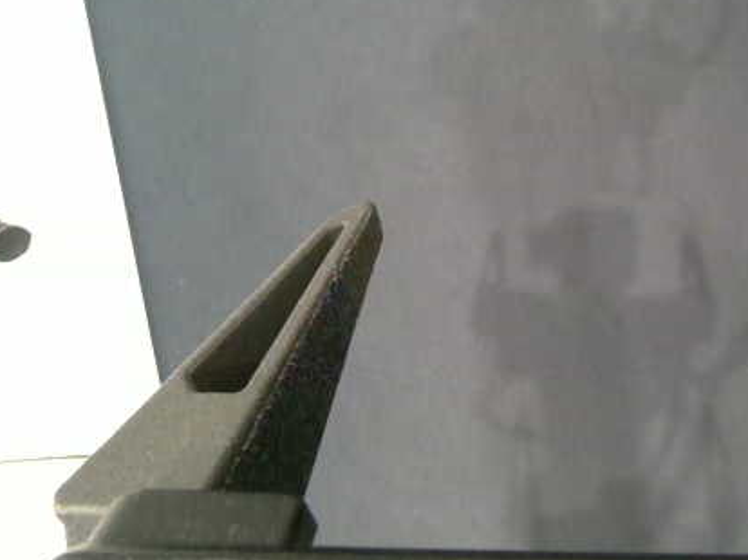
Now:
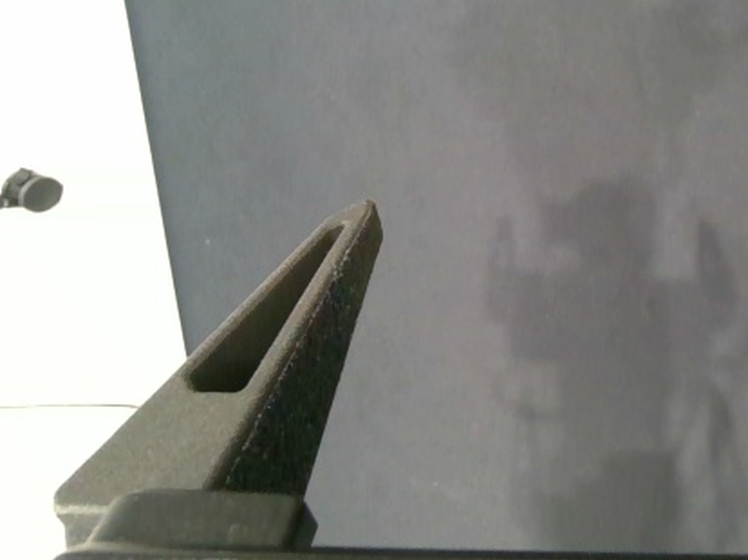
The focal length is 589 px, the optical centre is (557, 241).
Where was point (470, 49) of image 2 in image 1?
[434, 87]
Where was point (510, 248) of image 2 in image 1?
[480, 275]
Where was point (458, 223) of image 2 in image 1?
[428, 253]
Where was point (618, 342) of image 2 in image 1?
[589, 360]
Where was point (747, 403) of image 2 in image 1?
[715, 413]
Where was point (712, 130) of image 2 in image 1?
[667, 154]
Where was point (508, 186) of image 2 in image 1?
[475, 216]
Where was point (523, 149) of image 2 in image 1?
[488, 179]
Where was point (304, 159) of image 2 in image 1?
[276, 198]
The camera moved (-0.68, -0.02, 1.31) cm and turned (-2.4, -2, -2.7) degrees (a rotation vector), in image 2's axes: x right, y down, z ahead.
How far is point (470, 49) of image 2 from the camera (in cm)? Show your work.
Match in image 1: (434, 87)
Lens distortion: small
With the camera's turn undone = (434, 87) rotated by (2.4, 2, 2.7) degrees = (462, 56)
Parallax in x = 462 - 470 = -8 px, too small to triangulate
Depth by eye: about 30.7 cm
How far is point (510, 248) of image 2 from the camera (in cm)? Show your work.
Match in image 1: (480, 275)
Lens distortion: small
With the camera's turn undone = (480, 275) rotated by (2.4, 2, 2.7) degrees = (500, 247)
Parallax in x = 500 - 510 = -10 px
Pixels from centre = 500 - 557 = -57 px
Depth = (focal length * move right - pixels from centre * move ahead) / parallax = (589 * (-0.68) - (-57) * 1.31) / (-10) = (-400.52 - (-74.67)) / (-10) = -325.85 / (-10) = 32.6 cm
